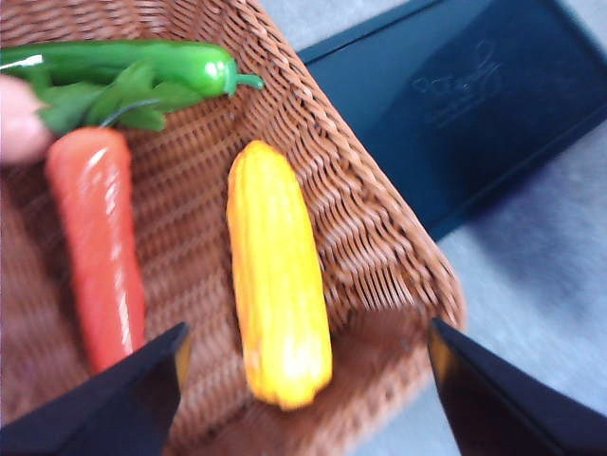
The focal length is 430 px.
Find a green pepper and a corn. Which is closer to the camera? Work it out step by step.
Green pepper: pixel (122, 66), depth ≈ 23.5 cm
Corn: pixel (278, 276), depth ≈ 21.1 cm
Compare the depths: 21.1 < 23.5
Closer: corn
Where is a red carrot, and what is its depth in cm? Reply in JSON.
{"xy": [96, 251], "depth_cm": 21.1}
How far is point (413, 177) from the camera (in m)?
0.299
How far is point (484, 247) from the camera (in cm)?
29.4
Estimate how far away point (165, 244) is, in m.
0.247
